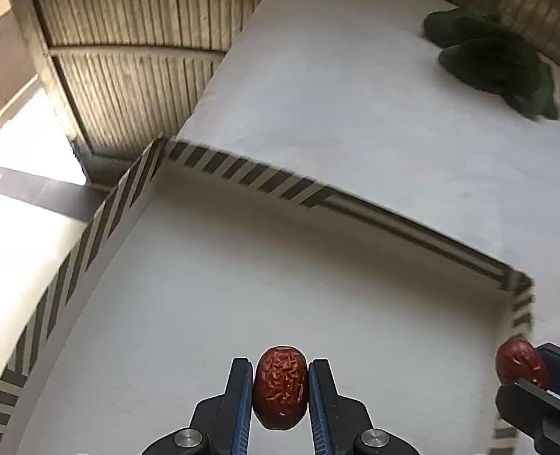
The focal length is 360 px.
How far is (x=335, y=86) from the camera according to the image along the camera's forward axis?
28.5cm

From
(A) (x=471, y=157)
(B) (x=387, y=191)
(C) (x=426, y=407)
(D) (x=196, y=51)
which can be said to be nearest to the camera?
(C) (x=426, y=407)

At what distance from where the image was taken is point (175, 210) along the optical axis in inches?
7.93

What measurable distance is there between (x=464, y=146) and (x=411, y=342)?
0.584ft

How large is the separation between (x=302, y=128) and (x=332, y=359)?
0.530 ft

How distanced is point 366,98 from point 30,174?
4.793 ft

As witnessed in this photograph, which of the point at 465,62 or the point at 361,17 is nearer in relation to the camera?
the point at 465,62

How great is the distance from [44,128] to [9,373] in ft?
5.521

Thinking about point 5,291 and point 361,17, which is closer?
point 361,17

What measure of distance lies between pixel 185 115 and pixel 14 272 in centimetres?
81.4

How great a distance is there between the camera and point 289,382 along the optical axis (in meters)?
0.105

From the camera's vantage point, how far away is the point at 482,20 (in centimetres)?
28.0

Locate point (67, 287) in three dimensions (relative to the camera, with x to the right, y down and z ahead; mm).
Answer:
(-101, 25, 149)

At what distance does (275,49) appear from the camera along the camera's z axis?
1.038 ft

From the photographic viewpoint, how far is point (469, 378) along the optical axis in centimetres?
16.0

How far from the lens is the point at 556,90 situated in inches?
12.91

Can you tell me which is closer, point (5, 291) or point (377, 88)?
point (377, 88)

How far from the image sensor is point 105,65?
0.759m

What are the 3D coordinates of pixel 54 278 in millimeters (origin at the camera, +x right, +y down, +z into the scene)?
(-102, 19, 139)

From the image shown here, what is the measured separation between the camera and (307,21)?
356 millimetres

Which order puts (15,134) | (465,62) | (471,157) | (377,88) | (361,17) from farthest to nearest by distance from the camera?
(15,134) → (361,17) → (465,62) → (377,88) → (471,157)

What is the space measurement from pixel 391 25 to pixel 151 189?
1.153 ft

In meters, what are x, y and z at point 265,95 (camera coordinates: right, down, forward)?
(-0.011, -0.104, 0.270)
